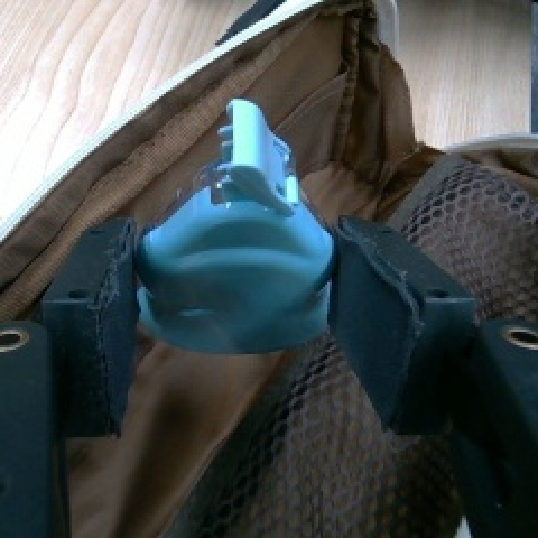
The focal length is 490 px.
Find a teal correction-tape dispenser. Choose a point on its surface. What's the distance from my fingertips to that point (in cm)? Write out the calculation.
Where the fingertips would meet: pixel (223, 248), depth ~ 10.8 cm
Teal correction-tape dispenser: pixel (236, 258), depth ~ 9.8 cm
Ahead = object depth - fingertip depth = 9.8 - 10.8 = -1.0 cm
Right of the fingertips ~ 0.2 cm
Down from the fingertips ~ 0.3 cm
Straight-line distance = sqrt(ahead**2 + right**2 + down**2) = sqrt((-1.0)**2 + 0.2**2 + 0.3**2) = 1.1 cm
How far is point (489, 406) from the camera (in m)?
0.067
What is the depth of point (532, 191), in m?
0.155
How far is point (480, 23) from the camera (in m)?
0.286
